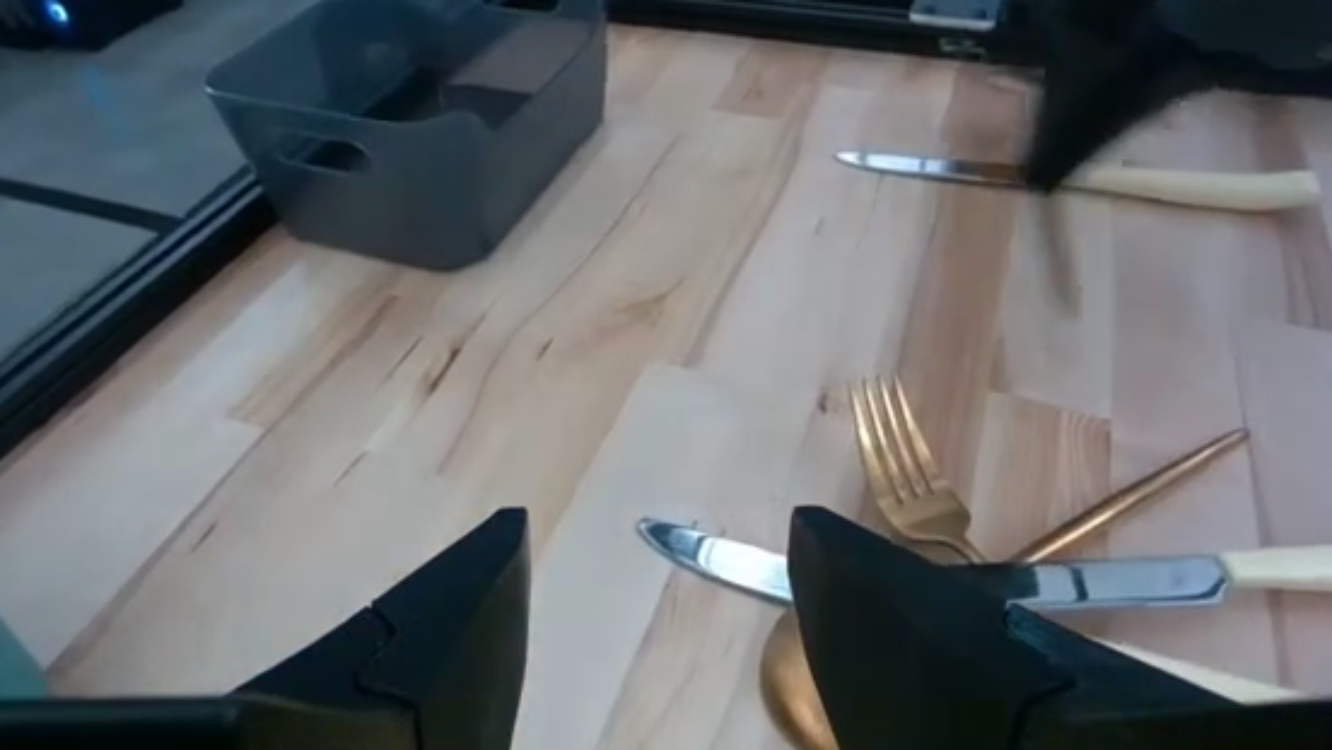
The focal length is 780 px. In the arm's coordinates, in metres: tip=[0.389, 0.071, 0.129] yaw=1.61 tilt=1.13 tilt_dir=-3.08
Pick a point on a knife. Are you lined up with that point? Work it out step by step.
Knife: pixel (1103, 584)
Going straight down, the gripper lands: below the image
Gap right in the image ≈ 0.135 m
Gap up in the image ≈ 0.059 m
Image right, in the arm's axes = (cos(yaw), sin(yaw)) = (cos(1.61), sin(1.61)) = (-0.039, 0.999)
Image up, in the arm's axes = (-sin(yaw), cos(yaw)) = (-0.999, -0.039)
Move = gap right × image right + gap up × image up = 0.135 × (-0.039, 0.999) + 0.059 × (-0.999, -0.039) = (-0.064, 0.133) m
Target = tip + move = (0.389, 0.071) + (-0.064, 0.133) = (0.325, 0.204) m
Length of the move = √((-0.064)² + 0.133²) = 0.148 m
Lined up (within 0.02 m)? 0.148 ≥ 0.02, so no
